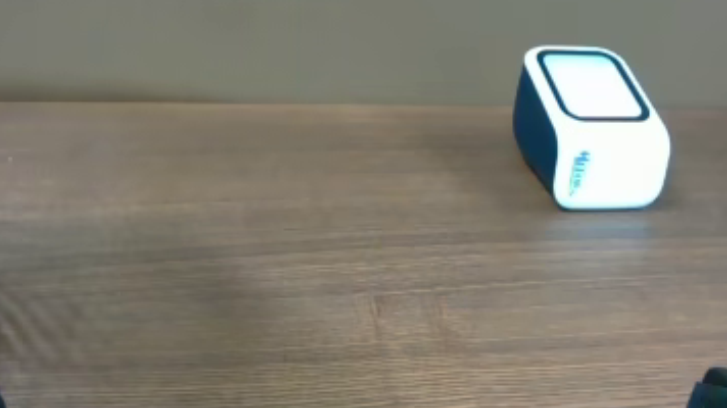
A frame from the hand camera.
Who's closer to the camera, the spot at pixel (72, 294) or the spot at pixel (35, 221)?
The spot at pixel (72, 294).
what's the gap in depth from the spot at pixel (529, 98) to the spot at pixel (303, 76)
9.4 centimeters.
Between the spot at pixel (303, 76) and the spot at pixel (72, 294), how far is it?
31.6 centimeters.
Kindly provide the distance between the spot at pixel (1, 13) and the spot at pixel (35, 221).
22.8 centimeters.
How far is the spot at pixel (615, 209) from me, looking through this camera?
50.0 centimeters.
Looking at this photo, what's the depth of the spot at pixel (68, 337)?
34.5 centimeters.
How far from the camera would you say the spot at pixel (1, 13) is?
54.6 centimeters.
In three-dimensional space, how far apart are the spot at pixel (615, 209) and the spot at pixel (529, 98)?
10.6 centimeters.
